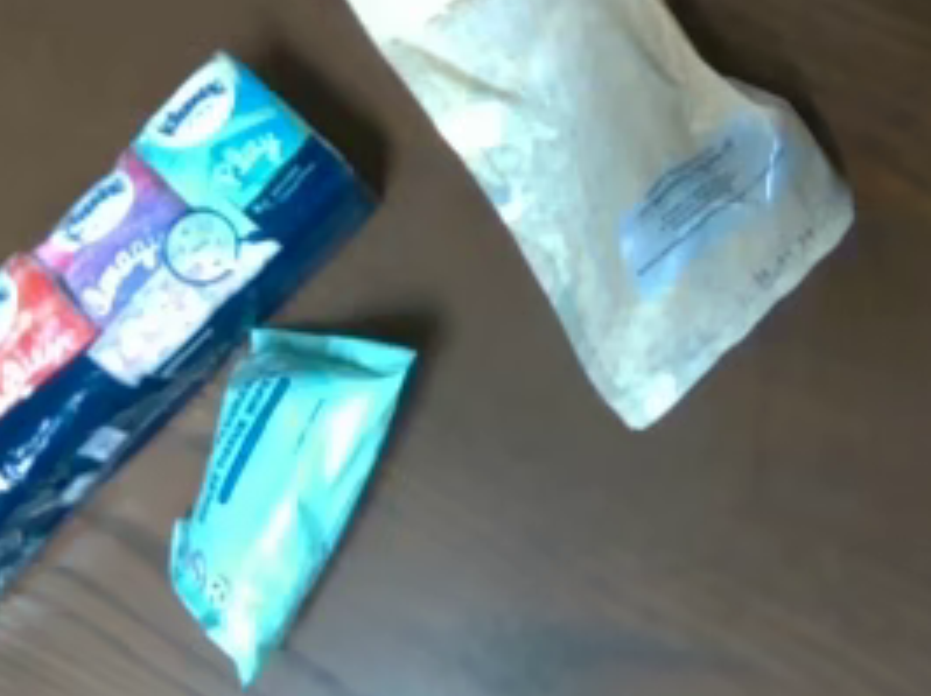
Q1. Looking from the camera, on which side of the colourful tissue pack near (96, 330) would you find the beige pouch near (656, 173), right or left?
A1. right

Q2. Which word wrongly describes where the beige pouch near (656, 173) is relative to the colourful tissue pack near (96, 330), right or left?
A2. left

